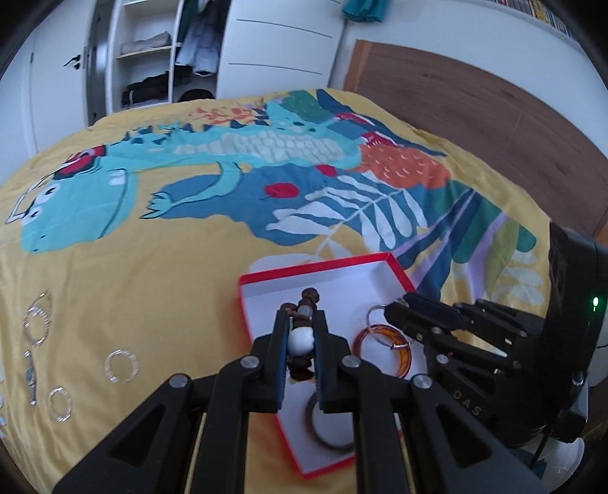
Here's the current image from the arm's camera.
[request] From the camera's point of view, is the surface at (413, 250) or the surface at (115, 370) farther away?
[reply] the surface at (413, 250)
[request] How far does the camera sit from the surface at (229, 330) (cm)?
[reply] 22.4 cm
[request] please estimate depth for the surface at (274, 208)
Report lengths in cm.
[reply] 37.0 cm
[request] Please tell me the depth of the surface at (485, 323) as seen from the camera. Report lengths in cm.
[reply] 12.7 cm
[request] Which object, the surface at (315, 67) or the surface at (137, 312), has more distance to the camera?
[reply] the surface at (315, 67)
